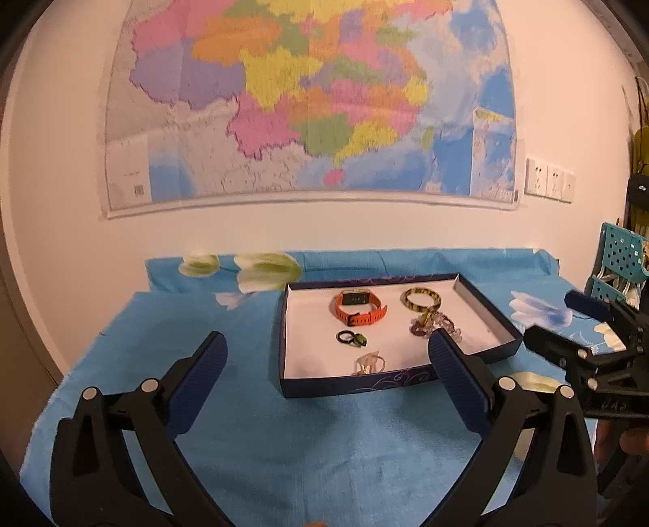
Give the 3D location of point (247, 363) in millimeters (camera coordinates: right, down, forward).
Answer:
(-89, 115, 255)

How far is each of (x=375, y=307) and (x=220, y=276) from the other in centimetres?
28.0

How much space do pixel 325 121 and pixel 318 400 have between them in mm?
395

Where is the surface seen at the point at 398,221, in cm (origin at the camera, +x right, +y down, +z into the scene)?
(13.3, -7.4, 44.4)

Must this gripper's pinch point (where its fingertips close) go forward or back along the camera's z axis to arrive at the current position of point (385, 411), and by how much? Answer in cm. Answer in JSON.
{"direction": "forward", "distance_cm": 7.0}

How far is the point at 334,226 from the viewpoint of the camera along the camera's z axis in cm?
44.0

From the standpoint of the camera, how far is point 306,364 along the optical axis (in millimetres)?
258

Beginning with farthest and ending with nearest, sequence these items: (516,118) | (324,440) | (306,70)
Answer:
(516,118) → (306,70) → (324,440)

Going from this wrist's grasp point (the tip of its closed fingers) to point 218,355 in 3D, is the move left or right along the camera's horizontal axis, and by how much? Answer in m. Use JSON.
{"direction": "left", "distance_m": 0.048}

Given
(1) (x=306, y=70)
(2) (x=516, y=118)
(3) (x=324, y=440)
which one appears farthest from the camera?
(2) (x=516, y=118)

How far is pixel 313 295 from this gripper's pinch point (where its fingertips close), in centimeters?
24.5

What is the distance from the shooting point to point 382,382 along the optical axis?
8.59 inches

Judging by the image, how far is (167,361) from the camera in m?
0.238

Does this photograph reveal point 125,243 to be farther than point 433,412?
Yes

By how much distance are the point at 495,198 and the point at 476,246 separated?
0.116 m

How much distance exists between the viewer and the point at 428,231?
1.492ft

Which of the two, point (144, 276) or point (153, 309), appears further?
point (144, 276)

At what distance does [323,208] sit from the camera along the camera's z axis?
427 mm

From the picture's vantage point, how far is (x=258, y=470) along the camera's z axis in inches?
5.53

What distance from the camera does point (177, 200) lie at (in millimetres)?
398

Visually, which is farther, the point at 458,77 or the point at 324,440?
the point at 458,77

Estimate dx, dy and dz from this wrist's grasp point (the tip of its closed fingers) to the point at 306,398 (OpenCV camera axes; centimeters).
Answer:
(-1.9, 9.9, 8.6)

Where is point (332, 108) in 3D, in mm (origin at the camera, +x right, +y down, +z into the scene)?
(10, -252, 357)

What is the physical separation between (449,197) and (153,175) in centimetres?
57.4

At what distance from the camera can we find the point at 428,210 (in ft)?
1.442

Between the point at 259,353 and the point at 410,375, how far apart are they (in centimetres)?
17.0

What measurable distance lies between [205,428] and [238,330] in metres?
0.149
